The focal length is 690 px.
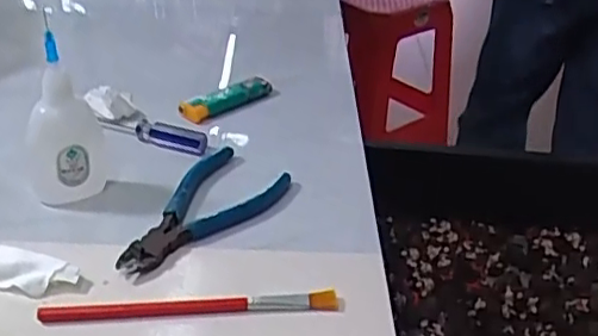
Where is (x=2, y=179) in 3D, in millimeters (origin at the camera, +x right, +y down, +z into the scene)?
(-184, 7, 431)

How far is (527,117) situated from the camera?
1351 mm

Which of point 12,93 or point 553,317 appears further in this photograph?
point 553,317

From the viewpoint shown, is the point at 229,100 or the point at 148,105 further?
the point at 148,105

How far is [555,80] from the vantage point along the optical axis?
46.88 inches

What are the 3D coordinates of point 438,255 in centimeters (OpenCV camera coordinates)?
(16.2, 10.1, 80.6)

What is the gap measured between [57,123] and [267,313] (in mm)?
164

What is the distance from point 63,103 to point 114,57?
1.606ft

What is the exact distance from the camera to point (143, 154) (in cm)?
46.1

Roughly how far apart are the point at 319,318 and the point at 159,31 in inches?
22.53

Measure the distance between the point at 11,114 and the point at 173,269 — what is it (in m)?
0.235

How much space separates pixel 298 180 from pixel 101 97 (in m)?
0.163

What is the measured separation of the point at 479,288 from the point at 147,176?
1.498 ft

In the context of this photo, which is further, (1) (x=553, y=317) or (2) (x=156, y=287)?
(1) (x=553, y=317)

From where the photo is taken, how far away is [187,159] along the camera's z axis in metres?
0.459

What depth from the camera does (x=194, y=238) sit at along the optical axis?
38.4cm

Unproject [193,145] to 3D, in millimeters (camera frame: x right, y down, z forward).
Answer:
(-71, -15, 467)

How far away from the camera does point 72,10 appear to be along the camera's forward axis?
84.5cm

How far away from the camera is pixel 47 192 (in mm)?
419

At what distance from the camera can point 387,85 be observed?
178.7 centimetres

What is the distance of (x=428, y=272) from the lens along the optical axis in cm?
79.6

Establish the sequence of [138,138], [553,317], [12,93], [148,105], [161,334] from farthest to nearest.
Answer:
[148,105] → [553,317] → [12,93] → [138,138] → [161,334]

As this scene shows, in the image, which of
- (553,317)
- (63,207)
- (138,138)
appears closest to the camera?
(63,207)
